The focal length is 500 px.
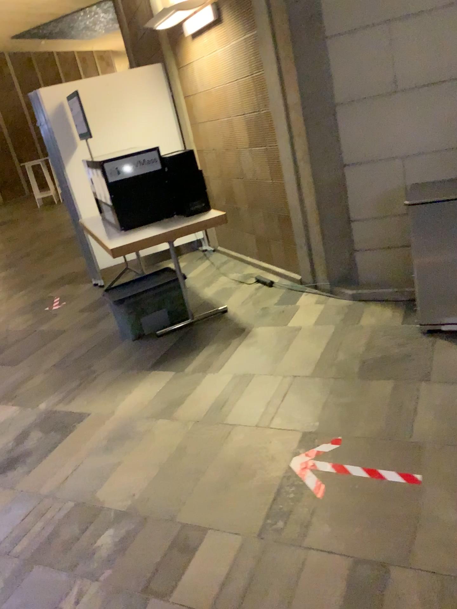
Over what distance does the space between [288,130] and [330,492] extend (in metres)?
2.36

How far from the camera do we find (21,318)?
481 cm

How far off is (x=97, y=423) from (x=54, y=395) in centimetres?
59

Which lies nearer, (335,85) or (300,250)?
(335,85)

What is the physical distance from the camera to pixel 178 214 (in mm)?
3709

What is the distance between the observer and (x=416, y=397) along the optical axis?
2.33 m

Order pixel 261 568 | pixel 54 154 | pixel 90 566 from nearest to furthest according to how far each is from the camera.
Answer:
pixel 261 568 < pixel 90 566 < pixel 54 154

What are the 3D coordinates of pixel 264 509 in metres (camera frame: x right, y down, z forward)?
(0.14, 0.80, 1.90)

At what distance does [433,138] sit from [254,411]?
203 centimetres

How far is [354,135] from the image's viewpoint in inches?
131

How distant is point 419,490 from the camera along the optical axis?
1.82 metres

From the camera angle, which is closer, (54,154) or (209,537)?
(209,537)

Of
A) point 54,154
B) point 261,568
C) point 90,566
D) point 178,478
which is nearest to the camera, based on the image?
point 261,568

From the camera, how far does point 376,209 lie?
3.45 m

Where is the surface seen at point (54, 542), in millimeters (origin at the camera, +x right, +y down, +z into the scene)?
(-678, 962, 1980)

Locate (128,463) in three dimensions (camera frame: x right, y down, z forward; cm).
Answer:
(-46, 77, 234)

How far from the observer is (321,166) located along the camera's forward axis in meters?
3.42

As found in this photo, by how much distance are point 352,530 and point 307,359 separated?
1258 mm

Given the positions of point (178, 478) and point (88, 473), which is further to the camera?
point (88, 473)

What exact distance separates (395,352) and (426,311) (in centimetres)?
34

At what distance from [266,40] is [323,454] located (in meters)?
2.55

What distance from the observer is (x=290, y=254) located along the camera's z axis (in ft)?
13.1

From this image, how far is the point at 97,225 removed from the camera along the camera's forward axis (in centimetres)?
412
